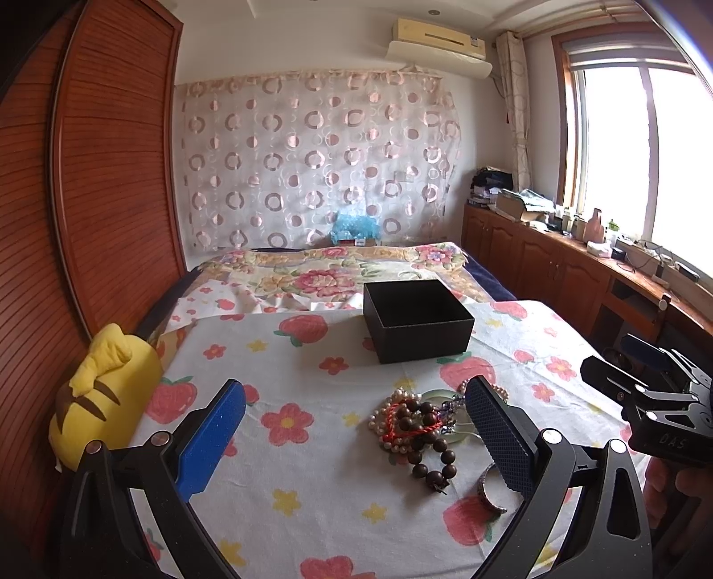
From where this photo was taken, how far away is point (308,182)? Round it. Roughly 197 centimetres
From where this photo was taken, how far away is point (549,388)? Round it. Roughly 29 centimetres
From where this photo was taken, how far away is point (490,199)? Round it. Roughly 194 centimetres
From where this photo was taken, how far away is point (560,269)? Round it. Roughly 124 centimetres
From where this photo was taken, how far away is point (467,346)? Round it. Roughly 36 centimetres
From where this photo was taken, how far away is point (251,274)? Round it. Roughly 125 centimetres
